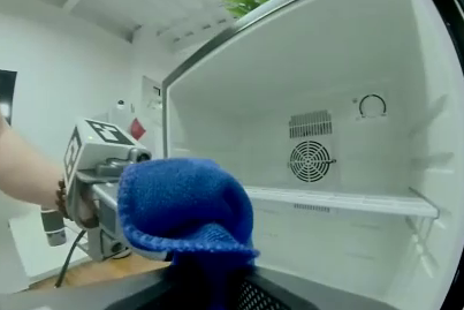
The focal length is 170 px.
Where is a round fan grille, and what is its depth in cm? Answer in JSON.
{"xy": [311, 160], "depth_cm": 31.3}
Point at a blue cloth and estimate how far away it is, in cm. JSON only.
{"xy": [188, 210], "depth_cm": 8.8}
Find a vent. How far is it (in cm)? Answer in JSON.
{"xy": [316, 123], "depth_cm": 31.0}
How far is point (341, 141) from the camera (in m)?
0.276
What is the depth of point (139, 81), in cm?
182.9
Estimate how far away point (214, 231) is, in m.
0.091
